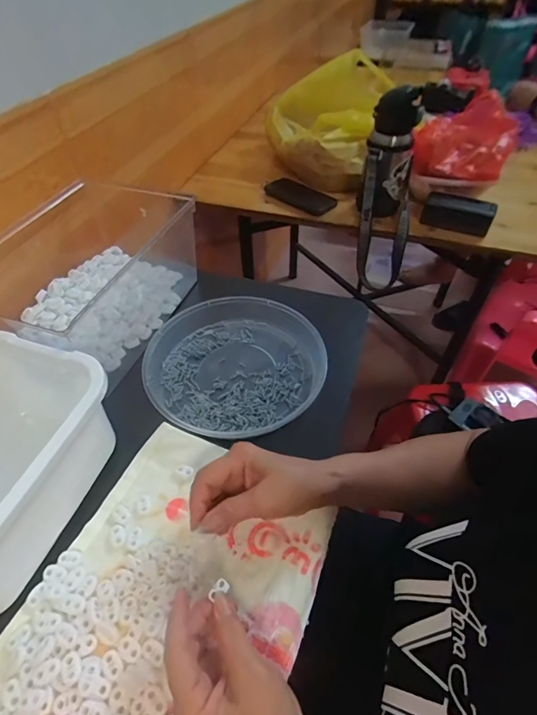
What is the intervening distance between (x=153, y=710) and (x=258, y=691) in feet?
0.344

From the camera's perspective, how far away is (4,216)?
1.835ft

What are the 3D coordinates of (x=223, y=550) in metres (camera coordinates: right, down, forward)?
(-0.045, 0.192, 0.389)

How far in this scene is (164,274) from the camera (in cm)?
68.0

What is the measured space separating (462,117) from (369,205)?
342mm

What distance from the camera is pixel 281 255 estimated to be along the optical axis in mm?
1850

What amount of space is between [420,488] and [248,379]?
24.7 cm

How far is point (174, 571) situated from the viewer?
372 mm

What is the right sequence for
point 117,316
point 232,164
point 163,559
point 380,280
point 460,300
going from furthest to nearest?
1. point 380,280
2. point 460,300
3. point 232,164
4. point 117,316
5. point 163,559

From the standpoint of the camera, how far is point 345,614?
0.616 meters

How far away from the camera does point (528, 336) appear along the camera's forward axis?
105.8 cm

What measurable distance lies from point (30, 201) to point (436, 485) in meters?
0.666

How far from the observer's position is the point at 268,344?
1.898 ft

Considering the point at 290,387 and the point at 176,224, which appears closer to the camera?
the point at 290,387

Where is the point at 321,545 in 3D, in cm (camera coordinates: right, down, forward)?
(5.3, 18.8, 39.1)

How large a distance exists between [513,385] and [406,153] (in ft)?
1.876

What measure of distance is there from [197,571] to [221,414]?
0.177m

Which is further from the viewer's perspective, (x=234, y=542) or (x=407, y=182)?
(x=407, y=182)

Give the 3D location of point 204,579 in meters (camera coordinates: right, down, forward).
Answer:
(-0.061, 0.212, 0.374)

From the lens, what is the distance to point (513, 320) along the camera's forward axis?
1.399 metres

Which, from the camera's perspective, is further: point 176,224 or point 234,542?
point 176,224

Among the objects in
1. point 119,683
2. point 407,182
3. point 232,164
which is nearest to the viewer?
point 119,683

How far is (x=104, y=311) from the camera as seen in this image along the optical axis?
0.585 m
